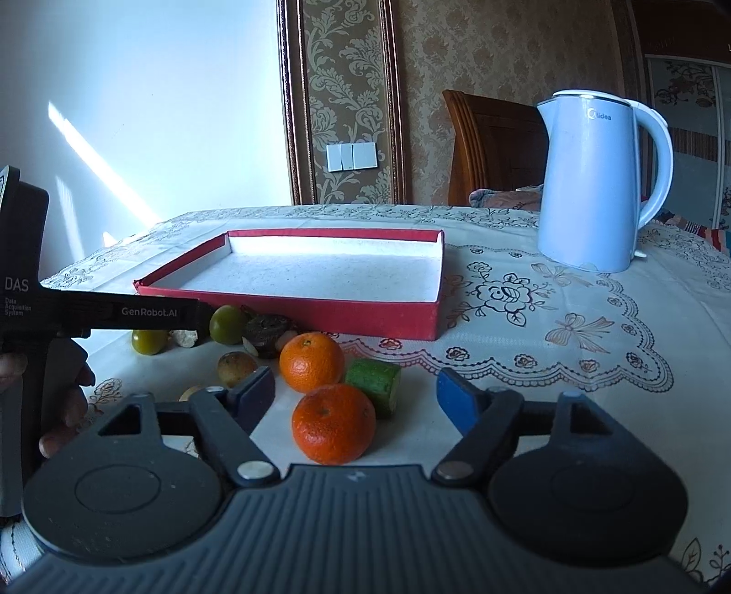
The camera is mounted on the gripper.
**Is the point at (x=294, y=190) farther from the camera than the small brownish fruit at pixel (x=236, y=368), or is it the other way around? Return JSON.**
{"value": "point at (x=294, y=190)"}

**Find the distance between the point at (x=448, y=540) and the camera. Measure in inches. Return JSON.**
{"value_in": 1.5}

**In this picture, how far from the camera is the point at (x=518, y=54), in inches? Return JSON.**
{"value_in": 48.7}

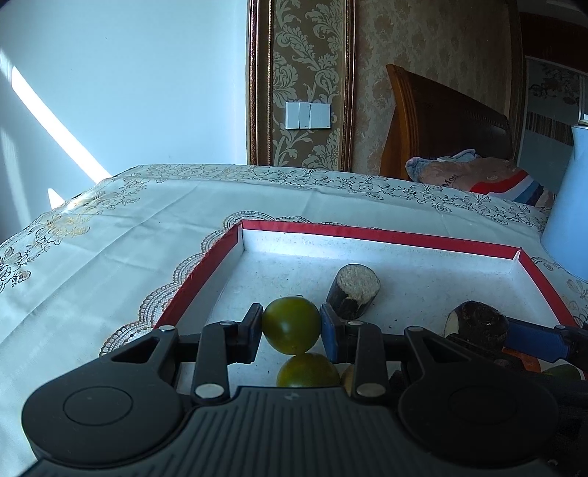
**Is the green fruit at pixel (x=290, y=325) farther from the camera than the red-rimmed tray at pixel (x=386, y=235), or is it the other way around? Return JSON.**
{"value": "red-rimmed tray"}

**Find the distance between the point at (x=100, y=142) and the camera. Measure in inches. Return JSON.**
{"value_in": 24.7}

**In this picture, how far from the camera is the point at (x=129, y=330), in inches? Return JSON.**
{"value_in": 7.2}

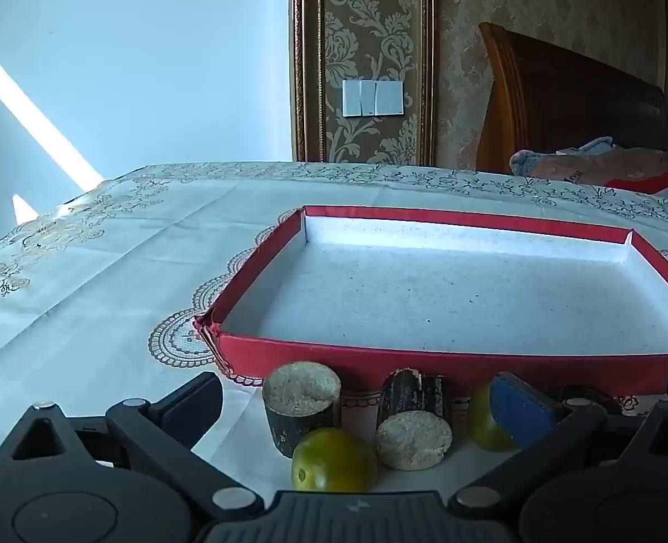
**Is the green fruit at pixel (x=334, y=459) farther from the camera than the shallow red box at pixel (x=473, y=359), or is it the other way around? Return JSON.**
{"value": "shallow red box"}

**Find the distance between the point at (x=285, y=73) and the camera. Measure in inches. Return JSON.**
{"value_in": 33.6}

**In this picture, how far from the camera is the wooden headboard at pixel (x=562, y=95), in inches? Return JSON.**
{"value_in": 48.6}

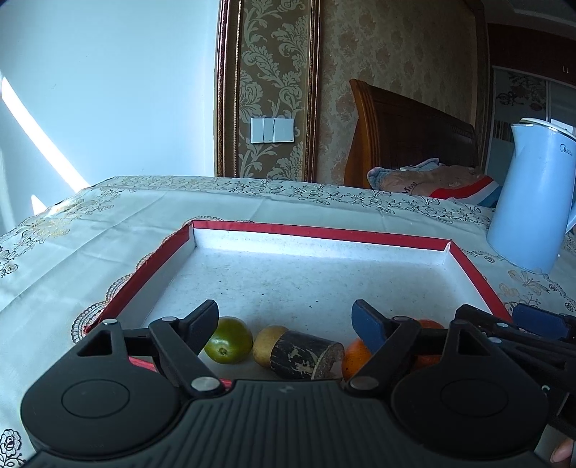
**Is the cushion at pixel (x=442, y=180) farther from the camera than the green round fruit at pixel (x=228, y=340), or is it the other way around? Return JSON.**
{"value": "cushion"}

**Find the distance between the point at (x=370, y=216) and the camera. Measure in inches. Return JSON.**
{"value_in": 17.3}

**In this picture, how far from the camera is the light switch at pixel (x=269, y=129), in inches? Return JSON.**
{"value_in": 35.7}

